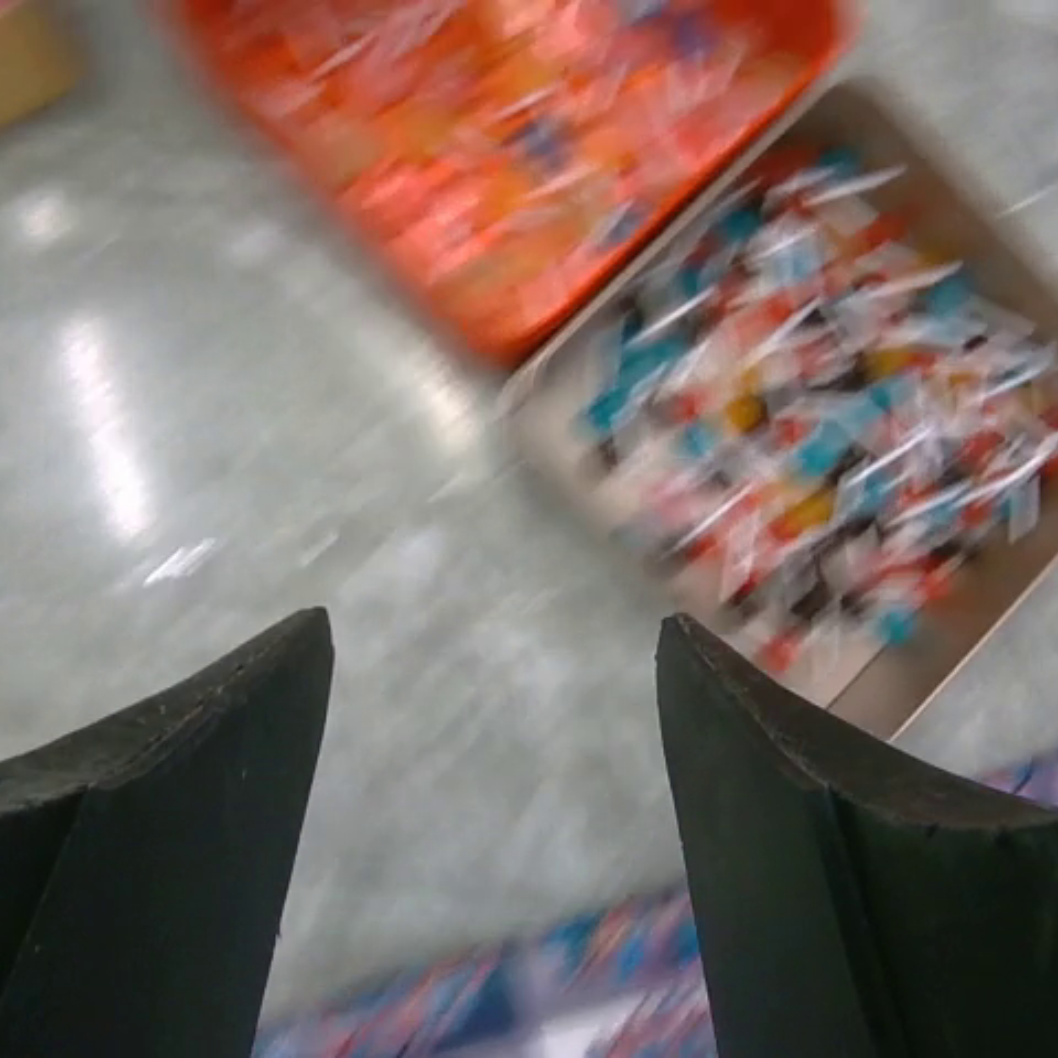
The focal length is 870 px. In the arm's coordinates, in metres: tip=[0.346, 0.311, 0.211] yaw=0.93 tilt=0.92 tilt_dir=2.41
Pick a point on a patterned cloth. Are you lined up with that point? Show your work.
Patterned cloth: pixel (607, 986)
Going straight down, the gripper lands at: (450, 592)
Offset right in the picture ≈ 0.062 m
Offset up in the picture ≈ -0.155 m
Picture right, in the arm's axes = (cos(yaw), sin(yaw)) = (cos(0.93), sin(0.93)) = (0.598, 0.802)
Picture up, in the arm's axes = (-sin(yaw), cos(yaw)) = (-0.802, 0.598)
Move = offset right × picture right + offset up × picture up = 0.062 × (0.598, 0.802) + (-0.155) × (-0.802, 0.598) = (0.161, -0.043) m
Goal = tip + move = (0.346, 0.311) + (0.161, -0.043) = (0.507, 0.268) m
Distance to move = √(0.161² + (-0.043)²) = 0.167 m
Lined up (within 0.02 m)? 0.167 ≥ 0.02, so no
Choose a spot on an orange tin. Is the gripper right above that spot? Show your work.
Orange tin: pixel (510, 144)
Going straight down, the gripper lands at: (450, 592)
Offset right in the picture ≈ 0.022 m
Offset up in the picture ≈ 0.178 m
Picture right, in the arm's axes = (cos(yaw), sin(yaw)) = (cos(0.93), sin(0.93)) = (0.598, 0.802)
Picture up, in the arm's axes = (-sin(yaw), cos(yaw)) = (-0.802, 0.598)
Move = offset right × picture right + offset up × picture up = 0.022 × (0.598, 0.802) + 0.178 × (-0.802, 0.598) = (-0.130, 0.124) m
Goal = tip + move = (0.346, 0.311) + (-0.130, 0.124) = (0.216, 0.435) m
Distance to move = √((-0.130)² + 0.124²) = 0.180 m
Lined up (within 0.02 m)? 0.180 ≥ 0.02, so no
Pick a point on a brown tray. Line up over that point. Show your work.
Brown tray: pixel (867, 684)
Going straight down, the gripper lands at: (450, 592)
Offset right in the picture ≈ 0.172 m
Offset up in the picture ≈ -0.038 m
Picture right, in the arm's axes = (cos(yaw), sin(yaw)) = (cos(0.93), sin(0.93)) = (0.598, 0.802)
Picture up, in the arm's axes = (-sin(yaw), cos(yaw)) = (-0.802, 0.598)
Move = offset right × picture right + offset up × picture up = 0.172 × (0.598, 0.802) + (-0.038) × (-0.802, 0.598) = (0.133, 0.115) m
Goal = tip + move = (0.346, 0.311) + (0.133, 0.115) = (0.479, 0.426) m
Distance to move = √(0.133² + 0.115²) = 0.176 m
Lined up before moving (within 0.02 m)? 0.176 ≥ 0.02, so no
